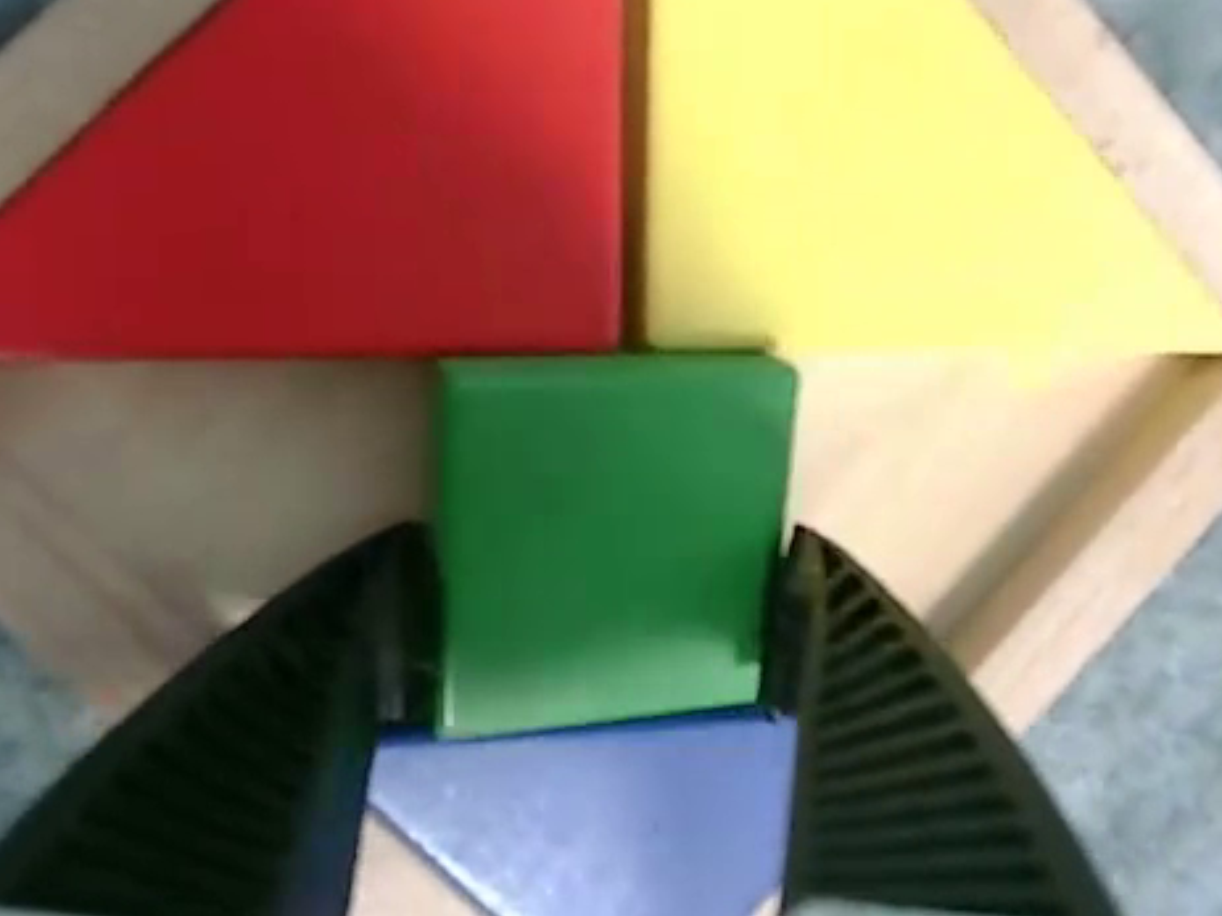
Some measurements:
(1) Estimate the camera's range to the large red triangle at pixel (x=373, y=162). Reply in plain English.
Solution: I'd estimate 0.111 meters.
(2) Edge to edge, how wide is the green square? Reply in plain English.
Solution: Looks like 0.033 meters.
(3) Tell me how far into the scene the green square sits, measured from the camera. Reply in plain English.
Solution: It's 0.111 meters away.
